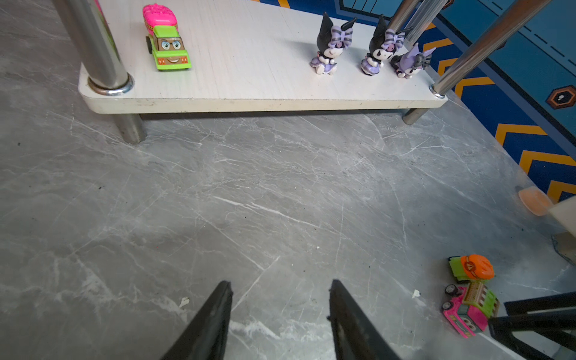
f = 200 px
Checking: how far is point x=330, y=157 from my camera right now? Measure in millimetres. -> 296mm
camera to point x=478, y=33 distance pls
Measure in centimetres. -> 55.8cm
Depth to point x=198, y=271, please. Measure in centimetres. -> 18.0cm
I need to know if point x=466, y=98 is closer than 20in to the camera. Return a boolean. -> false
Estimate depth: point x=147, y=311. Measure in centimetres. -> 15.8cm
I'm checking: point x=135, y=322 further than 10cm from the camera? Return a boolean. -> true
